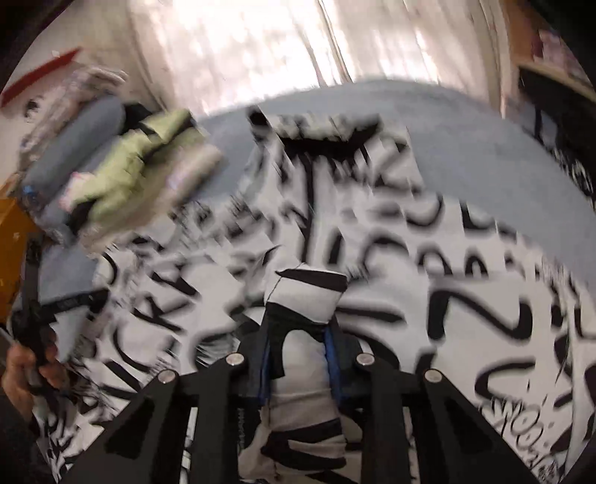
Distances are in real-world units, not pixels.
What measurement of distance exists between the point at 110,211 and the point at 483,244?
51.8 centimetres

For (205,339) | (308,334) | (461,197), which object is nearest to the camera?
(308,334)

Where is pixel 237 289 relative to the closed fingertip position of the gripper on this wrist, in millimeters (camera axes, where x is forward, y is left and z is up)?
(86, 59, 3)

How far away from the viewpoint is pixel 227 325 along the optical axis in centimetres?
19.0

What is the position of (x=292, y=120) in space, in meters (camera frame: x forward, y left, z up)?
(0.382, 0.008, 0.257)

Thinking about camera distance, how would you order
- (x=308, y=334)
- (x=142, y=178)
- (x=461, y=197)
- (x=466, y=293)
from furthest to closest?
(x=142, y=178), (x=461, y=197), (x=466, y=293), (x=308, y=334)

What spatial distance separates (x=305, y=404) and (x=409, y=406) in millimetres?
45

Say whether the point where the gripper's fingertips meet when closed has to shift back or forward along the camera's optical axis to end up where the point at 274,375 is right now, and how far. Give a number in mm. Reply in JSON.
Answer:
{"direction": "back", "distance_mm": 39}

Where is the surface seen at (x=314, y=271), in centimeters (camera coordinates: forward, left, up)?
(12.5, -1.0, -0.9)

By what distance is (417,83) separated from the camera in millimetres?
605

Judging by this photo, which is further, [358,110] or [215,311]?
[358,110]

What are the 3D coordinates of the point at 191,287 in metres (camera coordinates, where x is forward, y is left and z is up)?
(0.233, 0.117, -0.036)

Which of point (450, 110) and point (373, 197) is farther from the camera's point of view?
point (450, 110)

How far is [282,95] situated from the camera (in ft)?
2.626

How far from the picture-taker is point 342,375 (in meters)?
0.072

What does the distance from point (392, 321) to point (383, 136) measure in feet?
0.852

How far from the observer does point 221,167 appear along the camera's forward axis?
41.8cm

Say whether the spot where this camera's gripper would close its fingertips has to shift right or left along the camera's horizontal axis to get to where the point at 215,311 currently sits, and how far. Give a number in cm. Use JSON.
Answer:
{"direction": "left", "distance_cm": 7.8}

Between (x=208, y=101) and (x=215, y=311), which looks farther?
(x=208, y=101)

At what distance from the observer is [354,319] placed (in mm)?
164

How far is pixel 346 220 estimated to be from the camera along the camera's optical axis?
24.1 cm

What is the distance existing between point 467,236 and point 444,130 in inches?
12.24

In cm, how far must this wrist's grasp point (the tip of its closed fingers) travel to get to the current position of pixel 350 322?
5.3

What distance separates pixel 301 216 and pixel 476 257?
196 millimetres

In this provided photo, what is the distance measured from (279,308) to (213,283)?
140 millimetres

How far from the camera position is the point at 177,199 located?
35.6 centimetres

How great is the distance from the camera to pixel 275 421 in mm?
82
